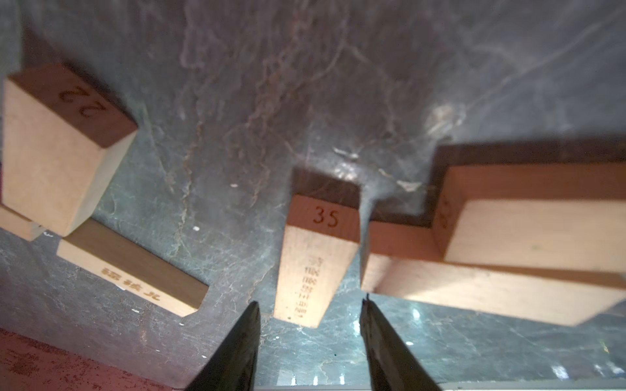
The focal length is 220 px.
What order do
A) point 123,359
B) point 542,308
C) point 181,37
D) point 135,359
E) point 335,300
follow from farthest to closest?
point 123,359
point 135,359
point 335,300
point 542,308
point 181,37

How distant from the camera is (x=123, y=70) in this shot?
63 millimetres

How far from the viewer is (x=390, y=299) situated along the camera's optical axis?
119 millimetres

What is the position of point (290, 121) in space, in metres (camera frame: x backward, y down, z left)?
(-0.066, -0.020, 0.006)

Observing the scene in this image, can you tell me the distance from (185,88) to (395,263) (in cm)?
8.4

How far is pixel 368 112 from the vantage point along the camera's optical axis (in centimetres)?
6.0

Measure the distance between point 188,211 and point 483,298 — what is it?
0.123m

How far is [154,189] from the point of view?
0.094 metres

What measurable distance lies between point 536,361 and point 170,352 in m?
0.381

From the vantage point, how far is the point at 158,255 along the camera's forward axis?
13.0cm

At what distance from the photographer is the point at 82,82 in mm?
66

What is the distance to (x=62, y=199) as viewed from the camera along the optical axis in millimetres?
84

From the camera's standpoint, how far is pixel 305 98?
6.1 centimetres

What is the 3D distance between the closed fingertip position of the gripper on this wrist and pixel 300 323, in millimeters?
30

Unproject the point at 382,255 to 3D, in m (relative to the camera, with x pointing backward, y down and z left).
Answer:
(-0.074, 0.020, -0.025)

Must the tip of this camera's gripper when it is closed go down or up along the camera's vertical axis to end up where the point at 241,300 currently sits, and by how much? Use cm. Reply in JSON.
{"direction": "down", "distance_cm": 2.0}

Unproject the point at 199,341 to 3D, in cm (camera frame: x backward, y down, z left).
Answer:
(-23.7, 15.2, 12.0)

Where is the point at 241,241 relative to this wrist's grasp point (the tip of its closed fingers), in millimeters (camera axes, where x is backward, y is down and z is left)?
(-13, -27, 35)

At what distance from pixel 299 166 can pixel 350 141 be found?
19 millimetres

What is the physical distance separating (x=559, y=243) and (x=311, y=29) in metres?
0.081

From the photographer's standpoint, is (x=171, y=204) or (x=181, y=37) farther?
(x=171, y=204)

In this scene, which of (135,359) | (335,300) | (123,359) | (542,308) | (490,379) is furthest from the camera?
(123,359)

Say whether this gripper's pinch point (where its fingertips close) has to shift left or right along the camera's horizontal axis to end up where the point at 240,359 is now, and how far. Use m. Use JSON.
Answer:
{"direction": "left", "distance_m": 0.023}

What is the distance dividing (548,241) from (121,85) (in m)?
0.127

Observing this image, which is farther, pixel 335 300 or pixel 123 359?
pixel 123 359

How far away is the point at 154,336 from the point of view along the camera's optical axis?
257 mm

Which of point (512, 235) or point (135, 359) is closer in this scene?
point (512, 235)
